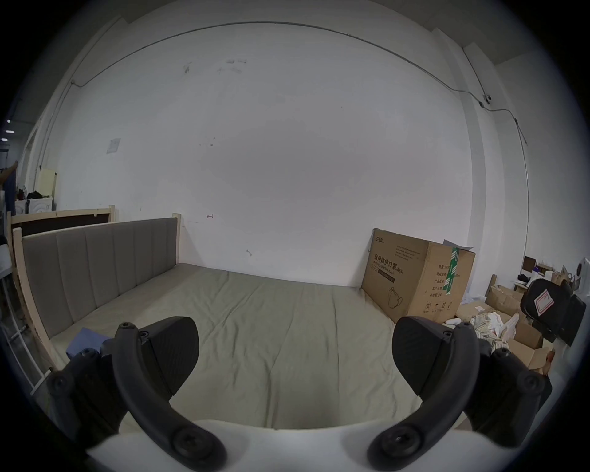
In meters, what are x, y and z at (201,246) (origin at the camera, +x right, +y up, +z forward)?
(-0.713, -0.077, 1.213)

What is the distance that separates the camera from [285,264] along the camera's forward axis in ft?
4.202

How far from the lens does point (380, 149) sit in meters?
1.215

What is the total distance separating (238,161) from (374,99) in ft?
4.312

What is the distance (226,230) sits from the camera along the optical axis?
3.983ft

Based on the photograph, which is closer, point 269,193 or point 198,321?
point 198,321

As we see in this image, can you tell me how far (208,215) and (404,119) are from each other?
1.907 metres

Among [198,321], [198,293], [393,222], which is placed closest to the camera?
[198,321]

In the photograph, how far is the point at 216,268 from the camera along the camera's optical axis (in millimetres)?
1248

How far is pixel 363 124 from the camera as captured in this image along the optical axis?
3.856 feet

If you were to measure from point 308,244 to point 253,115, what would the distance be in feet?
3.548

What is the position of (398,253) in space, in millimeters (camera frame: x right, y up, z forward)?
(631, -101, 956)

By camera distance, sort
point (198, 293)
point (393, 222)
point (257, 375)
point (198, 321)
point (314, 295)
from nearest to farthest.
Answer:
point (257, 375)
point (198, 321)
point (198, 293)
point (314, 295)
point (393, 222)

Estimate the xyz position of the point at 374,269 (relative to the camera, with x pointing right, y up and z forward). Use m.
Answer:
(0.586, -0.239, 1.206)

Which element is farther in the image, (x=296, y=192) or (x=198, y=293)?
(x=296, y=192)

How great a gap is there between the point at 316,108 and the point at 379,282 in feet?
4.548

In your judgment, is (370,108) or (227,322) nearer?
(227,322)

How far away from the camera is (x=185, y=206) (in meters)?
1.160

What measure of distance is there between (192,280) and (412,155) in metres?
2.003

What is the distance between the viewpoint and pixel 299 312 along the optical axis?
850mm

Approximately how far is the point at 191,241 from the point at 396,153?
182.5 cm

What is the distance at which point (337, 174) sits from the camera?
122.0 centimetres

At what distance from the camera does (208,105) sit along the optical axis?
1053 mm
